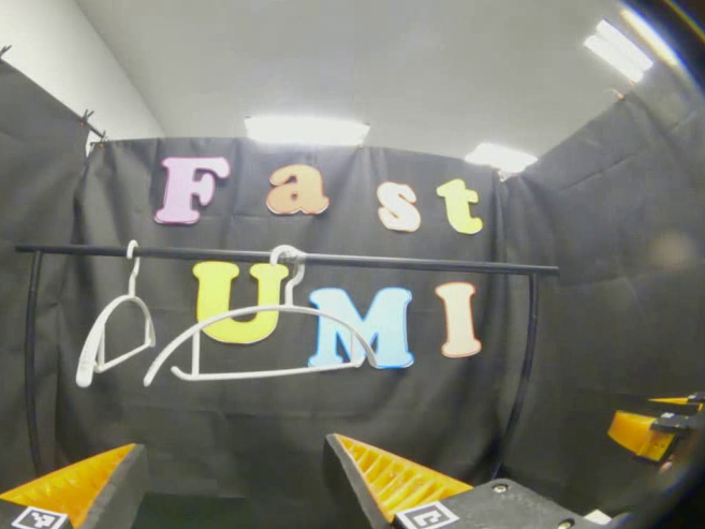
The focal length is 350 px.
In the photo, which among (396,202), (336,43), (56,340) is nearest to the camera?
(56,340)

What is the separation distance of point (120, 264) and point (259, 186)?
65.0cm

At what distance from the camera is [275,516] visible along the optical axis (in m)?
0.938

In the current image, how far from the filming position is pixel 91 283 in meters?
0.984

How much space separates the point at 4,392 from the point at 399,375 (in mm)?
1382

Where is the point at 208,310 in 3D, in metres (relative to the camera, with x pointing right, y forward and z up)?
(-0.498, 1.114, -0.188)

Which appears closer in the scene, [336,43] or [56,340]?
[56,340]

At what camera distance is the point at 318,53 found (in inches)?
86.22

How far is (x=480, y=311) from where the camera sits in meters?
1.321

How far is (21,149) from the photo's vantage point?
0.744 meters

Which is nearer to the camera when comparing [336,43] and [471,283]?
[471,283]

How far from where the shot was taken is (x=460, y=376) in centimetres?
122.3

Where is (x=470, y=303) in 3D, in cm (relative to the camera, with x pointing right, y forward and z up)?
(48.5, 131.7, -16.5)

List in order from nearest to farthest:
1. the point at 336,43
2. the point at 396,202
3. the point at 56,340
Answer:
the point at 56,340, the point at 396,202, the point at 336,43

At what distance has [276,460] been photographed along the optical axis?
0.993 meters

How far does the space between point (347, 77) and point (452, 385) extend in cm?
258.0

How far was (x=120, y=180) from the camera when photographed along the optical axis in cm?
115.3

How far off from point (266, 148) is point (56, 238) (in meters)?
0.979

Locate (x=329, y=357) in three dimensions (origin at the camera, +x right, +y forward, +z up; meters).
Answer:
(-0.064, 1.138, -0.360)

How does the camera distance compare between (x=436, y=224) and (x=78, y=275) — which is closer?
(x=78, y=275)

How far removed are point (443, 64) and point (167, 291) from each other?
2616mm

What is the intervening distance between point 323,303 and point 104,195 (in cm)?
104.7

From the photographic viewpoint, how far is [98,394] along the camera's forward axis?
34.71 inches
